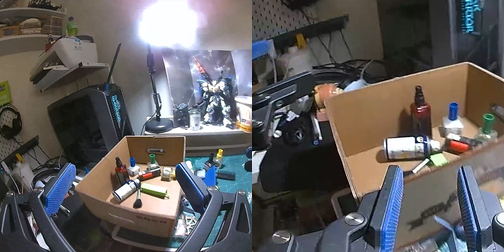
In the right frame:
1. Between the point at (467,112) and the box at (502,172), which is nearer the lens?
box at (502,172)
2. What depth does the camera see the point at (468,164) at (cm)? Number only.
29.7
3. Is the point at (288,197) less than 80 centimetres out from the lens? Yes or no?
no
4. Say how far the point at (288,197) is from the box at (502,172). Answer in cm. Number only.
133.3
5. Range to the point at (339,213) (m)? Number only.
0.436
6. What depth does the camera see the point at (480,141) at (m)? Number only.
0.478
